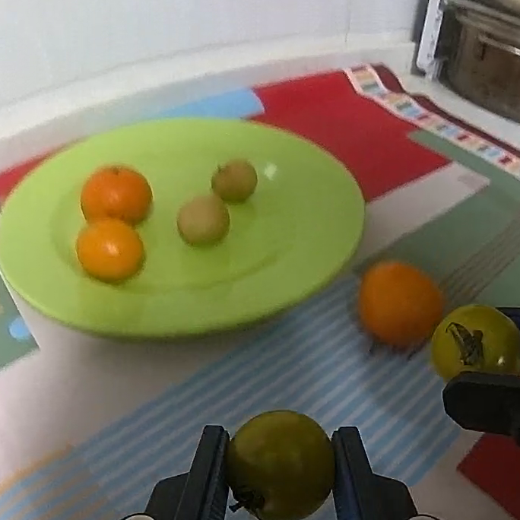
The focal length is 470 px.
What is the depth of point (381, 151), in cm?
35.5
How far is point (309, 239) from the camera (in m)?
0.247
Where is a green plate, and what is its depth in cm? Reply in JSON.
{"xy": [295, 232], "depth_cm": 25.7}
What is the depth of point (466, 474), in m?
0.173
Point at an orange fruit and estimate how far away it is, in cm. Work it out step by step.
Pixel: (401, 304)
Endpoints: (385, 343), (413, 266)
Size in the image = √((413 − 385)² + (343 − 266)²) = 82 px
Actual size ≈ 3.7 cm
Distance from the camera = focal length × actual size ÷ size in the image = 470 × 3.7 ÷ 82 = 21.2 cm
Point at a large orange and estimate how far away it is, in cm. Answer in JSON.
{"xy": [114, 191], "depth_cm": 23.5}
